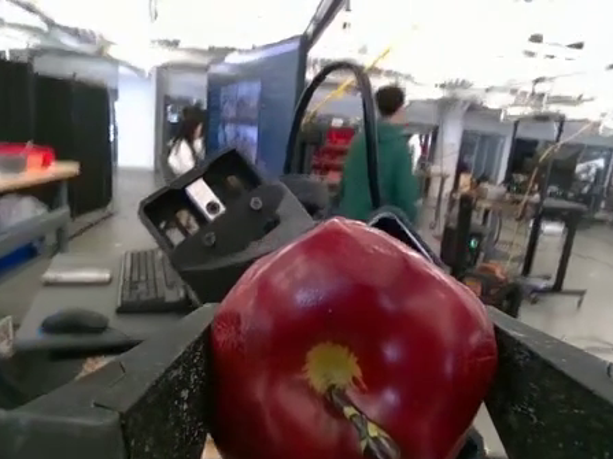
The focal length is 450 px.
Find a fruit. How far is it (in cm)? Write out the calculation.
Pixel: (354, 347)
Edges: (213, 356), (495, 356)
Apparent size = 495 − 213 = 282 px
Physical size ≈ 5.6 cm
Distance from the camera = focal length × physical size / apparent size = 450 × 5.6 / 282 = 8.9 cm
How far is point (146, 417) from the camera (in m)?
0.07
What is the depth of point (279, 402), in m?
0.08
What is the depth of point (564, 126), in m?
5.05
